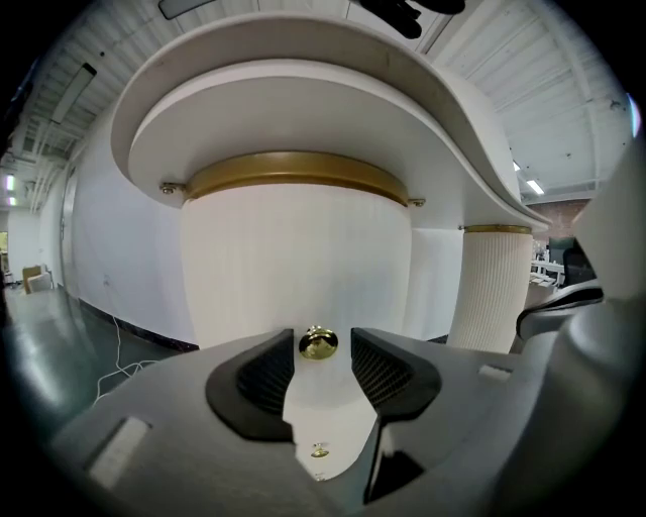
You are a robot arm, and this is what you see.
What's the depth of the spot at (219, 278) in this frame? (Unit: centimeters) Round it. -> Its depth is about 10 centimeters.
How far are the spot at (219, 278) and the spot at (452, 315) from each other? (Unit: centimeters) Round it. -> Roughly 116 centimeters.
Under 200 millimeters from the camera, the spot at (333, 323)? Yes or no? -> yes
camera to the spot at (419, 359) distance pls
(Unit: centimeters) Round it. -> Roughly 5 centimeters.
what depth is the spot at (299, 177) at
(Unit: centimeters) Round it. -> That's 10 centimeters.
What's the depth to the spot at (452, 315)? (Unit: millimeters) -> Roughly 757 millimeters from the viewpoint.
